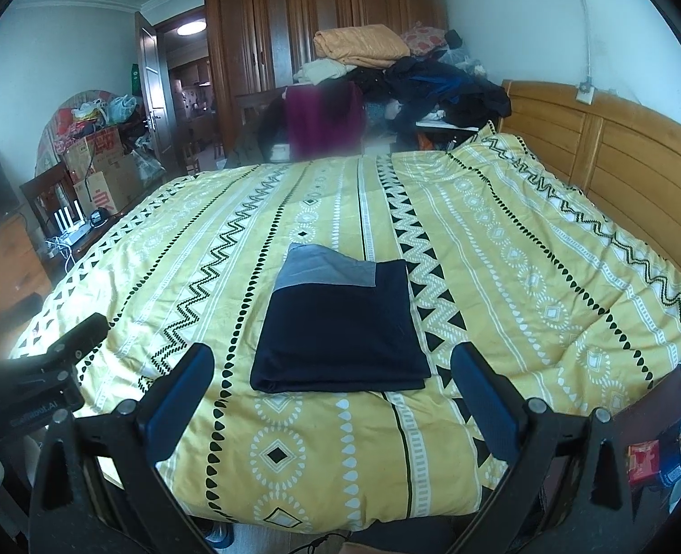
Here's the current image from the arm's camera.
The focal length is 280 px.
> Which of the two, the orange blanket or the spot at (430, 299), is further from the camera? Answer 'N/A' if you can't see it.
orange blanket
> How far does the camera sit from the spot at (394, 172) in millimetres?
1201
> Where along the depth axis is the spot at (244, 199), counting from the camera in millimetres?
1009
